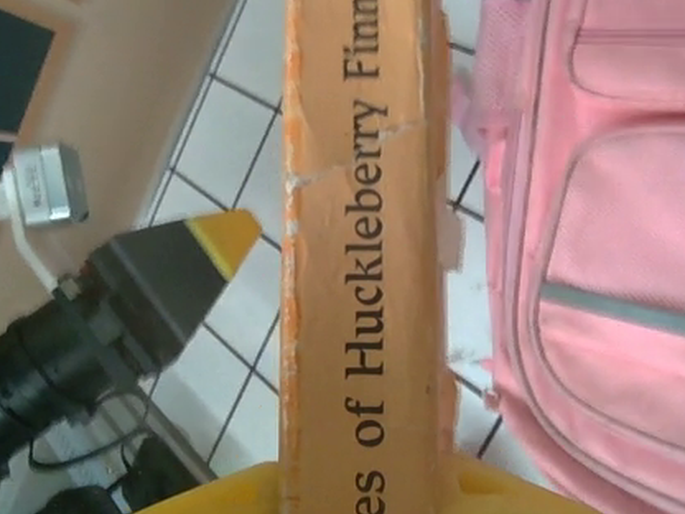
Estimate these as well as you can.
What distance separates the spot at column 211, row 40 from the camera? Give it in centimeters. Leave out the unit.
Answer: 62.6
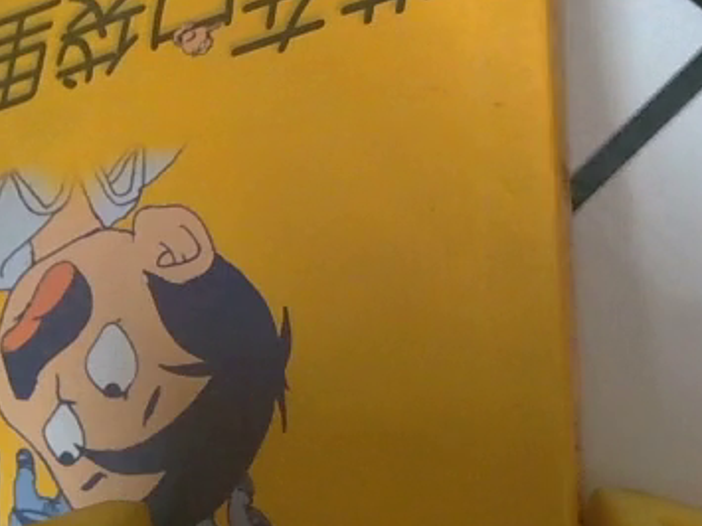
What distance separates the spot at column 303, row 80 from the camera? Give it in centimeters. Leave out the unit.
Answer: 10.3
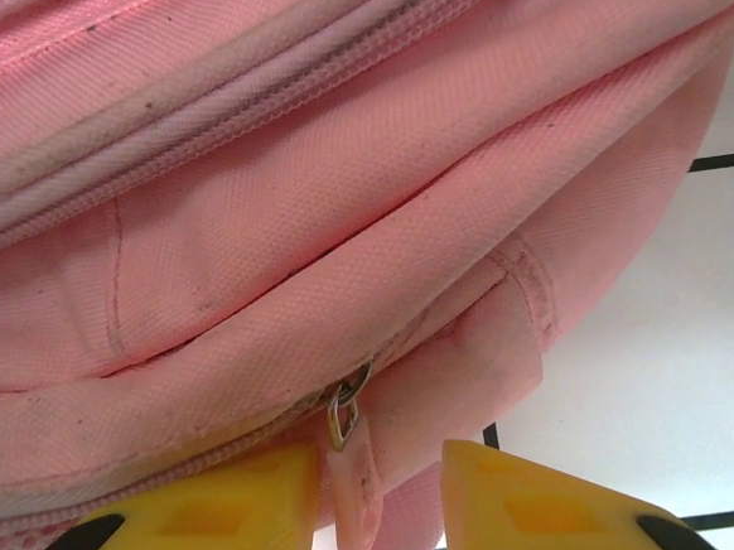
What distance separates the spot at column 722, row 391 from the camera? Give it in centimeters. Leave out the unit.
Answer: 13.8
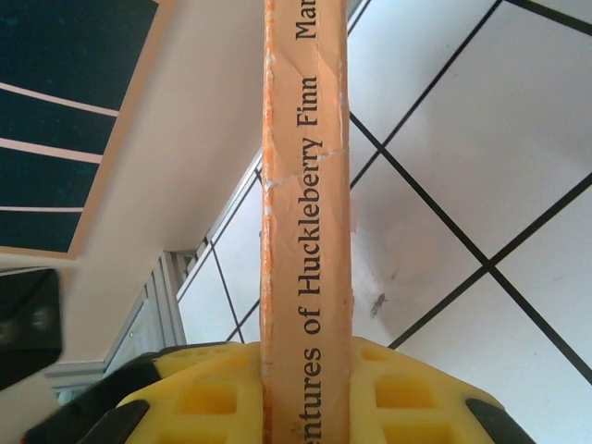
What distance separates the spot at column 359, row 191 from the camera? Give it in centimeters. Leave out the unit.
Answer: 24.5
